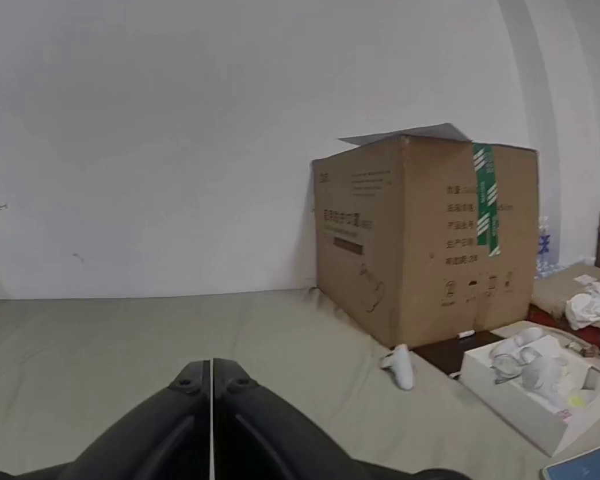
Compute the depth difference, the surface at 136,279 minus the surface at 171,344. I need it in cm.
36.3
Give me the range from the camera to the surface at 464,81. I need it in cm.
144.1
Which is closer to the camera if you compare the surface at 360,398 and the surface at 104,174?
surface at 360,398
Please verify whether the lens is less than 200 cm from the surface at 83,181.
yes
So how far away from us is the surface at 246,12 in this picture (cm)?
111.3
